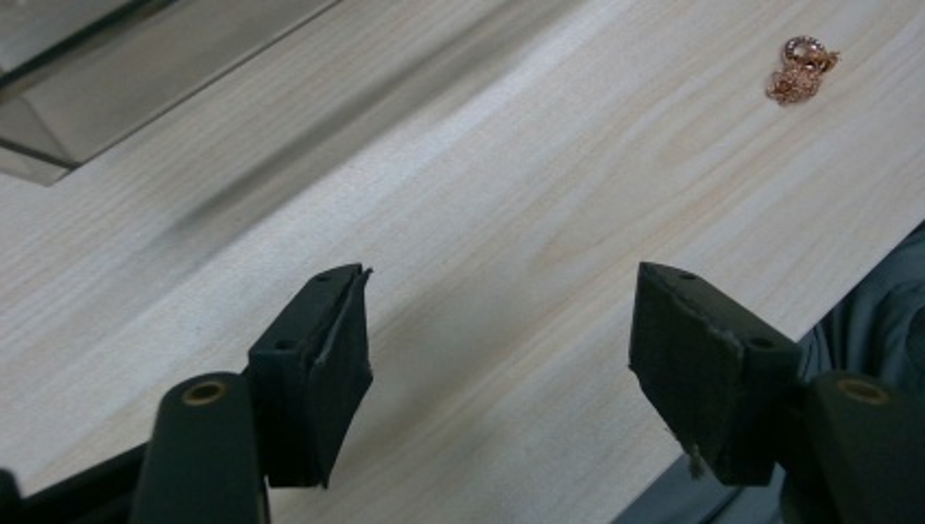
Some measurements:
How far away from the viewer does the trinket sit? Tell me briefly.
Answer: 15.2 cm.
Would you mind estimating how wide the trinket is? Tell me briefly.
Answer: 1.5 cm wide.
